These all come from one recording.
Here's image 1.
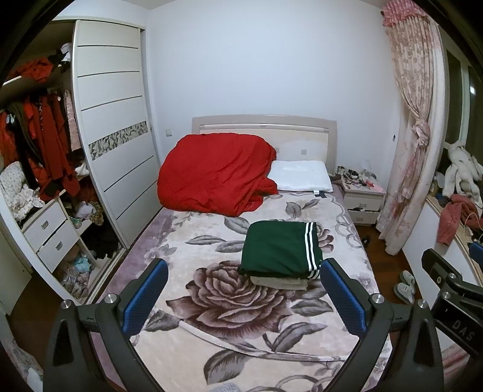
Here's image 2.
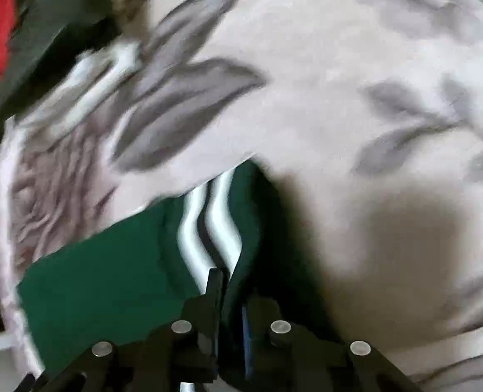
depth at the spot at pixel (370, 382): 2 inches
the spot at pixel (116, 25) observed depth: 10 inches
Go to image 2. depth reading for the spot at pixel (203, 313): 3 inches
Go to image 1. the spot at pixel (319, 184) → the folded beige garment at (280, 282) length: 35 inches
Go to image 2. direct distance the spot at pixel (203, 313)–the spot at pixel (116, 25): 14 inches
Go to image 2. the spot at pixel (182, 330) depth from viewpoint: 3 inches
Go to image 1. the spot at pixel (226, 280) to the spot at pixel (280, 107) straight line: 58 inches
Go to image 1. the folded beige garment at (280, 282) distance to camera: 24 inches
